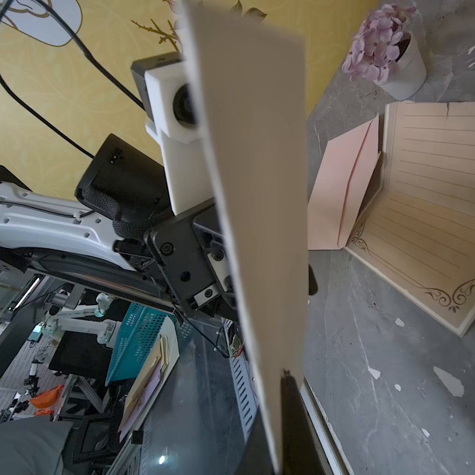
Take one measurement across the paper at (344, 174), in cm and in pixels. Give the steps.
Physical span ≈ 21.5 cm
Opposite edges: (321, 249), (360, 125)
Apparent span = sqrt((360 - 321)^2 + (249 - 125)^2) = 130 px
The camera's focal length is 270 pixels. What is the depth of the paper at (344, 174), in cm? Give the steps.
Distance = focal length * physical span / apparent span = 270 * 21.5 / 130 = 44.7 cm
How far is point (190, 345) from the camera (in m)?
0.651
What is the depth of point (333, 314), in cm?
34.5
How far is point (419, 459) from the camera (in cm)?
21.7
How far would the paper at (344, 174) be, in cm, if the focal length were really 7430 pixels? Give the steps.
Distance = focal length * physical span / apparent span = 7430 * 21.5 / 130 = 1228.8 cm
